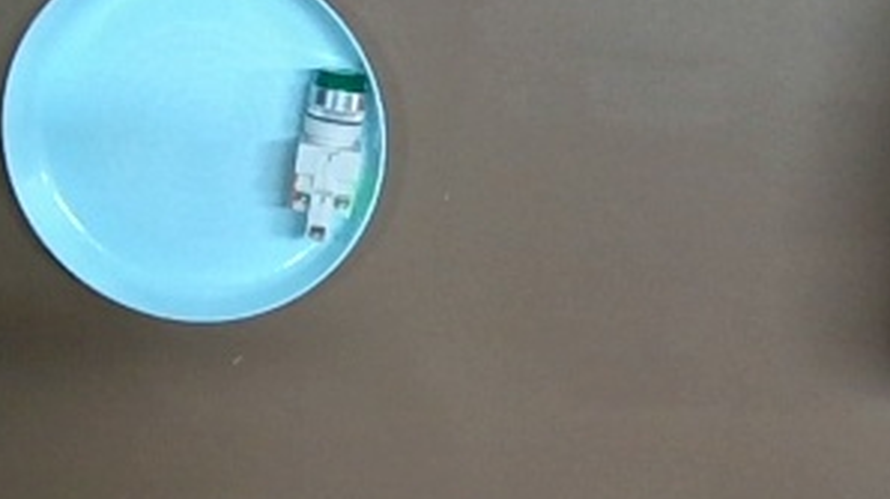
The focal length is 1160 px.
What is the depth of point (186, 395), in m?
0.618
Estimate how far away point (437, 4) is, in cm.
56.2
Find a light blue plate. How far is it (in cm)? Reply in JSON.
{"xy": [156, 82], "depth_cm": 56.6}
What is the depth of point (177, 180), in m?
0.580
